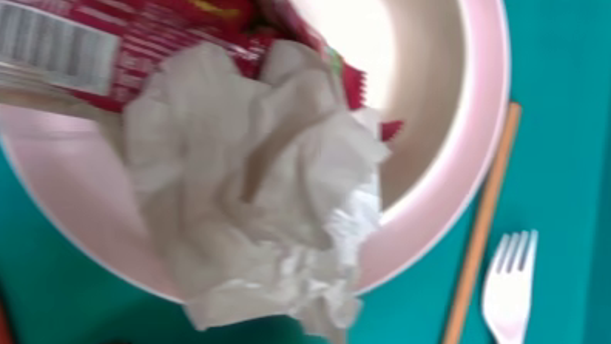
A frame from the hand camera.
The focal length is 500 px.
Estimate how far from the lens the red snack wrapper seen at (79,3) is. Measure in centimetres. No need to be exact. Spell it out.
Thirteen centimetres
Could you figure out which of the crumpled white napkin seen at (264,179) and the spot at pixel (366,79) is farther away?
The spot at pixel (366,79)
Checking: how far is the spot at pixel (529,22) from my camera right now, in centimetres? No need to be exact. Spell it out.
Twenty-one centimetres
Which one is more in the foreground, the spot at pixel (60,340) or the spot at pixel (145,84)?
The spot at pixel (145,84)
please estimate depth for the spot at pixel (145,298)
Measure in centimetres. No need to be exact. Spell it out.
Twenty-one centimetres
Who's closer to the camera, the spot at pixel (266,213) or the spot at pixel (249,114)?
The spot at pixel (266,213)
